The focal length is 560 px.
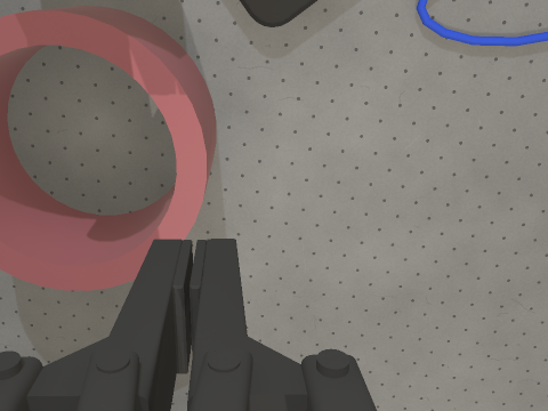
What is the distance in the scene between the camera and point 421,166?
23.7 centimetres

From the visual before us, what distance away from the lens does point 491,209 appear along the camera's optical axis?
0.804 feet

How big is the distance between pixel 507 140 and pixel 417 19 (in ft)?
0.205

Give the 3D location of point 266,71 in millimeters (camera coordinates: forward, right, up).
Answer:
(221, -3, 53)

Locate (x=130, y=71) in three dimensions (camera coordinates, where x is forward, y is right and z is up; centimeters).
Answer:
(17.3, -4.5, 4.2)

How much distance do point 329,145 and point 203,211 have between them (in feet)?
0.198

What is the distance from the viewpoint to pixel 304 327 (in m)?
0.264

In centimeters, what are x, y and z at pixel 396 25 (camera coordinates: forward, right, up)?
(21.7, 4.6, 6.8)

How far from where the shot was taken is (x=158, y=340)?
8.7cm

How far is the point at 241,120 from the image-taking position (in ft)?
0.748

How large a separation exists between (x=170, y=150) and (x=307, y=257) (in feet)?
0.250

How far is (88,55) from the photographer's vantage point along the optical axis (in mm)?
217

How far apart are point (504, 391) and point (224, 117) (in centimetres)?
18.9

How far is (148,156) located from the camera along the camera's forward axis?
0.762 feet

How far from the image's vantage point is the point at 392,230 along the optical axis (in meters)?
0.247

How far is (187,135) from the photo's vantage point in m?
0.181
